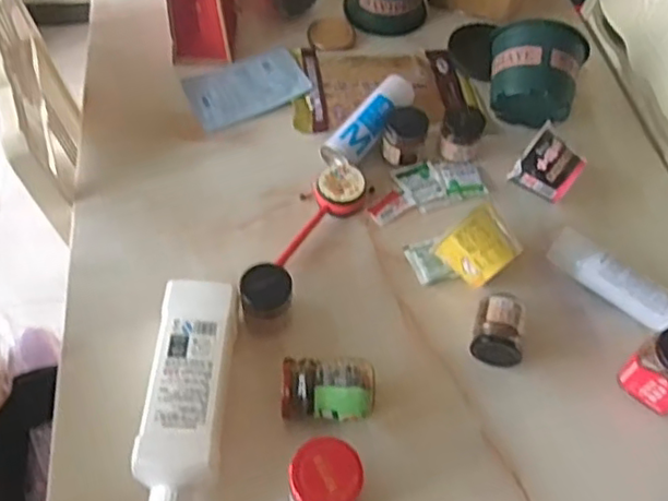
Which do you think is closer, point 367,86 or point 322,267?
point 322,267

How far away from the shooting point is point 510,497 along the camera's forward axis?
71.5 centimetres

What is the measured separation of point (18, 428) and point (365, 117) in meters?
0.579

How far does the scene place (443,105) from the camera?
100.7 centimetres

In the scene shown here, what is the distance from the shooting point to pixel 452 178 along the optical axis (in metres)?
0.942

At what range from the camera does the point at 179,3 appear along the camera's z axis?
95.6 cm

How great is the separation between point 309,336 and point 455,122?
0.350m

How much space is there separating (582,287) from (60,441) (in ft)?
2.057

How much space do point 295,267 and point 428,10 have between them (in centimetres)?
58.0

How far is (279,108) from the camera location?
99.6 centimetres

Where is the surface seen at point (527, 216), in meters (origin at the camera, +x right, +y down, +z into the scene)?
(0.264, -0.047, 0.924)

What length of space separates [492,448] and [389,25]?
681 mm

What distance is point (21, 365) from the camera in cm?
85.5

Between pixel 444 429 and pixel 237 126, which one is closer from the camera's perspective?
pixel 444 429

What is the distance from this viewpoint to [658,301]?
2.621 feet

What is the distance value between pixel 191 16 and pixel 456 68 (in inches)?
16.22

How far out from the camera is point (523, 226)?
921 millimetres

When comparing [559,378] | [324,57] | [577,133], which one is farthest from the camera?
[577,133]

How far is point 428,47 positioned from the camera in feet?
3.548

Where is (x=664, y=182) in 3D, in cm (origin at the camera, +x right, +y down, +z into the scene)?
(49.1, -10.1, 100.6)

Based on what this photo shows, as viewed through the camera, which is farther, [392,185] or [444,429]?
[392,185]

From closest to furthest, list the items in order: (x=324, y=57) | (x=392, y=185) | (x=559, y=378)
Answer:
(x=559, y=378)
(x=392, y=185)
(x=324, y=57)

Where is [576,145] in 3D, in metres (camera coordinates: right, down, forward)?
(0.438, -0.189, 1.217)
